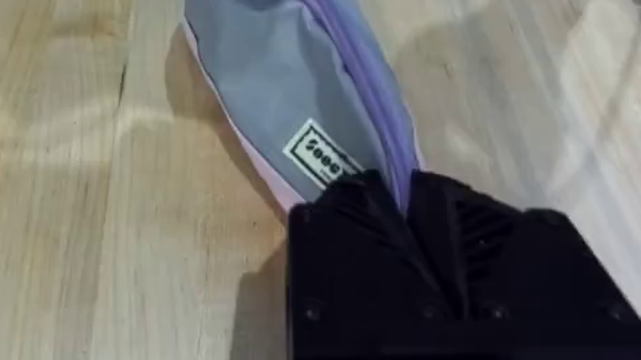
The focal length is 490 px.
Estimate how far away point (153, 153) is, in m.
0.267
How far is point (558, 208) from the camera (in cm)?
28.9
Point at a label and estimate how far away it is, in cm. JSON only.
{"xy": [325, 153], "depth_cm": 20.0}
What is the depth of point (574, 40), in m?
0.365
